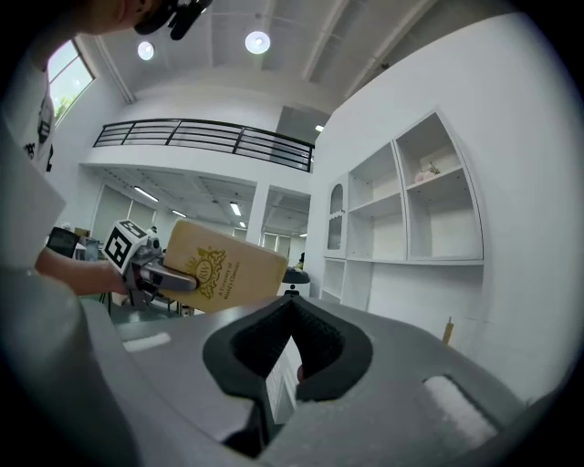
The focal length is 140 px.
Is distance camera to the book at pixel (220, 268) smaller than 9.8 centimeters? No.
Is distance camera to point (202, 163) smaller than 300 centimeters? Yes.
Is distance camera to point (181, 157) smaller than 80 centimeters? No.
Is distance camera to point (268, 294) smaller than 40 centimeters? Yes.
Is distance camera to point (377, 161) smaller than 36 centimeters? No.
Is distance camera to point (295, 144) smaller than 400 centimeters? Yes.
